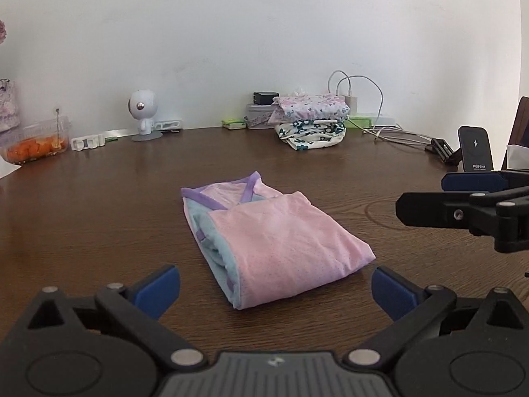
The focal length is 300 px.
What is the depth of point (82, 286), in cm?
22.7
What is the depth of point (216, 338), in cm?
19.1
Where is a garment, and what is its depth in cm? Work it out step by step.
Location: (307, 133)
Endpoints: (279, 137), (345, 130)
Size in the image = √((345 − 279)² + (137 − 130)²) = 66 px
Physical size ≈ 14.6 cm
Depth = focal length × physical size ÷ size in the image = 300 × 14.6 ÷ 66 = 66.4 cm
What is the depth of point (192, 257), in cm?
27.9
